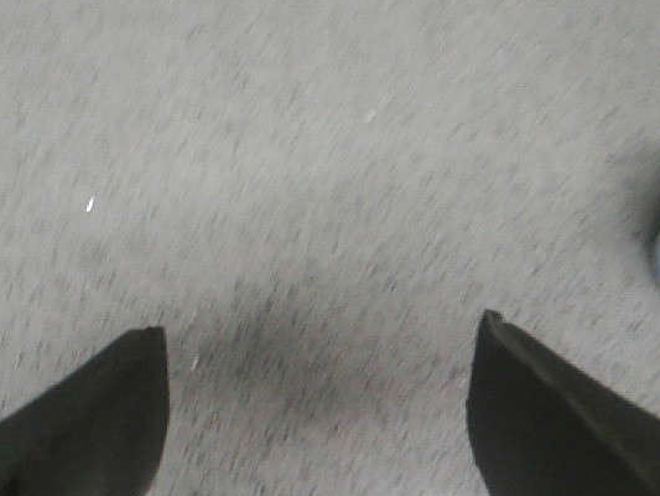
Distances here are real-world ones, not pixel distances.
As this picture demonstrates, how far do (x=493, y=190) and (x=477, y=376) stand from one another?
228 millimetres

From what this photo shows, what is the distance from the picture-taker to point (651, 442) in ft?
0.24

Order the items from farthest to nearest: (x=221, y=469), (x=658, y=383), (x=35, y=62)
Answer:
(x=35, y=62) → (x=658, y=383) → (x=221, y=469)

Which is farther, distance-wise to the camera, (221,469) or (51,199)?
(51,199)

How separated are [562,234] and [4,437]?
11.70 inches

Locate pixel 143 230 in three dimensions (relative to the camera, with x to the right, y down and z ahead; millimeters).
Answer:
(-95, -9, 307)

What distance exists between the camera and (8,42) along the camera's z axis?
333 millimetres

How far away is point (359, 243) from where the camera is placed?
314 mm

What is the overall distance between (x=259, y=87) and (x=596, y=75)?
0.20m

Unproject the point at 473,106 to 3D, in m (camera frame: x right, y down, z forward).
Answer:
(0.081, -0.080, 0.341)

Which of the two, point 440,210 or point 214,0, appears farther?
point 214,0

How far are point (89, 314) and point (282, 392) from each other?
100 mm

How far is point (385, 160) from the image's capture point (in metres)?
0.33

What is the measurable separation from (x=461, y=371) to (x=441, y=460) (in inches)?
1.65

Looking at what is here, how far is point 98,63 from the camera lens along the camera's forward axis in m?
0.33

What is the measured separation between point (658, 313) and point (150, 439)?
28.6cm

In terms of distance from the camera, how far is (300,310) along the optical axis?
30.2 centimetres

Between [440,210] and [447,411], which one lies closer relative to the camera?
[447,411]

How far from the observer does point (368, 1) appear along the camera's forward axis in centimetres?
35.8

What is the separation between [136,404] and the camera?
0.10 m

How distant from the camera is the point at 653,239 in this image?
1.068ft

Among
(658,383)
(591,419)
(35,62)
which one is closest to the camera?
(591,419)

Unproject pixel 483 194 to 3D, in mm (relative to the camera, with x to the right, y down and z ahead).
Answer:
(82, -29, 326)
